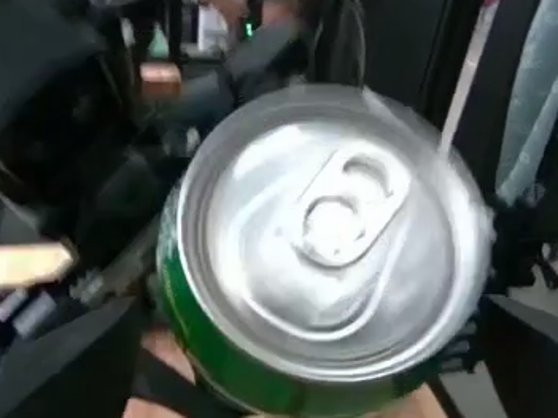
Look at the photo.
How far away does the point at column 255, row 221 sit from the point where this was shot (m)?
0.105 m
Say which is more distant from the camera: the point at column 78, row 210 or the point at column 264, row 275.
the point at column 78, row 210
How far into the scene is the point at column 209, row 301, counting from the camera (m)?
0.099 m
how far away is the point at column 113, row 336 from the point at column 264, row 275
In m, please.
0.031 m
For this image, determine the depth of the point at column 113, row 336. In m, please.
0.088 m
